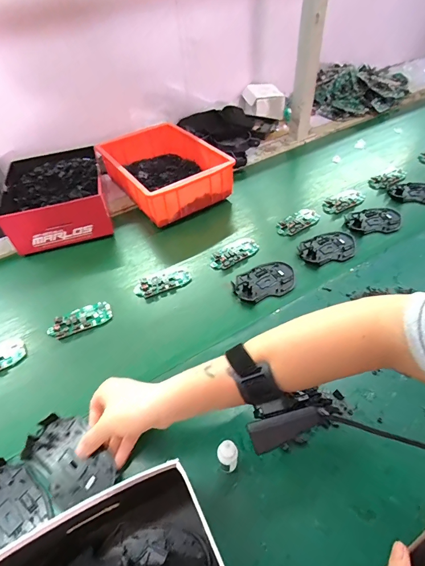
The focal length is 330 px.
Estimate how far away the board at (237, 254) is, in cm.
62.1
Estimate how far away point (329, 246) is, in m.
0.617
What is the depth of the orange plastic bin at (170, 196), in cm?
76.1
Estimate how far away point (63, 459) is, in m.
0.364
